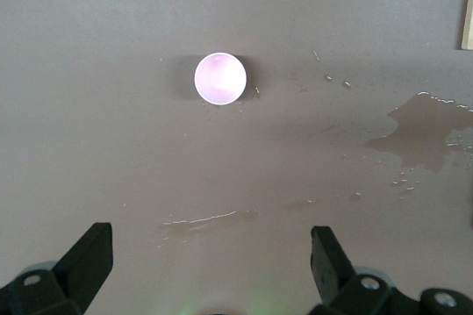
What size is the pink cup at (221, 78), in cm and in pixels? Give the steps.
Real span ~ 8.3 cm
Endpoints: (194, 78), (246, 78)
Span in pixels = 246 - 194 = 52 px
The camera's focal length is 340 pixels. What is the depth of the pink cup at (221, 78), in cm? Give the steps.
Distance from the camera = focal length * real span / span in pixels = 340 * 8.3 / 52 = 54.3 cm
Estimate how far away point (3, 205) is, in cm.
64.5
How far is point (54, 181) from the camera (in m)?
0.633
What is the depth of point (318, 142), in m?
0.611
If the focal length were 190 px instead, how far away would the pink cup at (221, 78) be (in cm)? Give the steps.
Distance from the camera = focal length * real span / span in pixels = 190 * 8.3 / 52 = 30.3 cm
